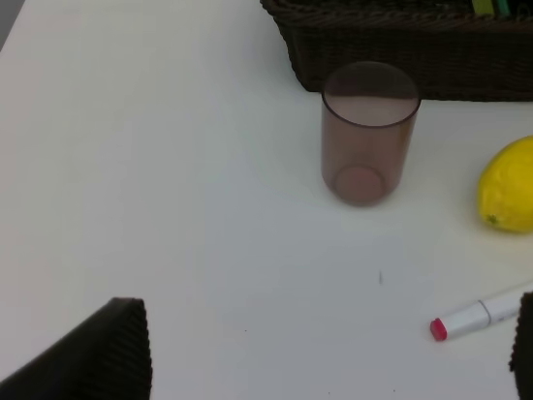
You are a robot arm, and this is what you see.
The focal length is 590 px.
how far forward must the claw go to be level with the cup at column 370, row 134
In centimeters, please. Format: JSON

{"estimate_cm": 26}

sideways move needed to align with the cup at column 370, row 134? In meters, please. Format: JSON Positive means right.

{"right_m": 0.03}

